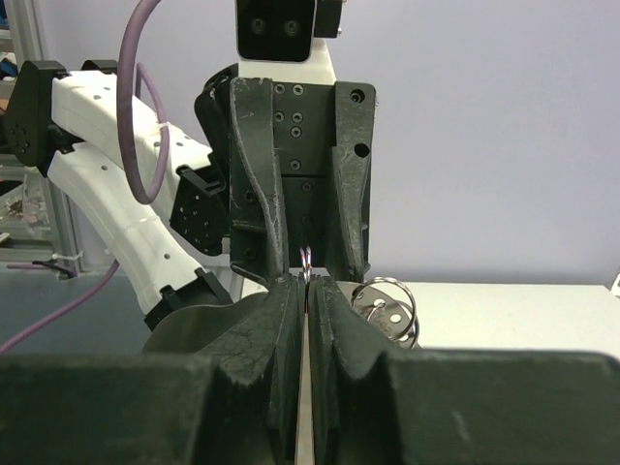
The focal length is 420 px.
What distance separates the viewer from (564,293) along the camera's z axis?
788mm

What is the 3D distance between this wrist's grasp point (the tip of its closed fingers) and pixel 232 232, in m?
0.079

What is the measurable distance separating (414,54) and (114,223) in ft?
1.588

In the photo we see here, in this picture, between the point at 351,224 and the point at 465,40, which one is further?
the point at 465,40

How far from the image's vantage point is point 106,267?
2.456ft

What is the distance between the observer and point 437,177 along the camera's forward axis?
28.39 inches

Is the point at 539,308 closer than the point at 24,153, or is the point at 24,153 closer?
the point at 24,153

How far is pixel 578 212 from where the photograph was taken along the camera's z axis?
767 mm

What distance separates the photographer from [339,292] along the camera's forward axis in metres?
0.121

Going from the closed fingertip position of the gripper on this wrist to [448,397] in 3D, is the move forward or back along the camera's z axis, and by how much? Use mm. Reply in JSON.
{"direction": "back", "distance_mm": 118}

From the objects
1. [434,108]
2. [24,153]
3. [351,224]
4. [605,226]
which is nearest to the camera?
[351,224]

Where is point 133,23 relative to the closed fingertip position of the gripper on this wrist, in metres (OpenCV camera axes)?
(-0.086, -0.121, 0.058)

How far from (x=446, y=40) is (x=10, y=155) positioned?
121.0 centimetres

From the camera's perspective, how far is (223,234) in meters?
0.334

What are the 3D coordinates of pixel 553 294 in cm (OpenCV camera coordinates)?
(46.1, 11.6, 78.5)

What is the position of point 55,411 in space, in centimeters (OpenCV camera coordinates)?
(-1.9, 1.3, 3.1)

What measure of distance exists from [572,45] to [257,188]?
0.676m

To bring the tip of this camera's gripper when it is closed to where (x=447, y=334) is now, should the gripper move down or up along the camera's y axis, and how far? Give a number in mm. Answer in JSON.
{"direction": "down", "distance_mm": 141}

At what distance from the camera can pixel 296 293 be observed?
130 mm

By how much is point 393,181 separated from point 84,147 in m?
0.471

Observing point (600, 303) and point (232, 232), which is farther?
point (600, 303)

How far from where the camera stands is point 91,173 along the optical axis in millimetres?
444

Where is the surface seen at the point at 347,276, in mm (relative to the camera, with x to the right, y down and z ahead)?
(15, 17, 163)

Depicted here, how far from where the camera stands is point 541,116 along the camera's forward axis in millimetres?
683

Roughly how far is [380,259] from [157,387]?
771 millimetres

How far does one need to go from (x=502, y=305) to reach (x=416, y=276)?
0.160 meters

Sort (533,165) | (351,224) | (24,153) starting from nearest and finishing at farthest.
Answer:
(351,224) < (24,153) < (533,165)
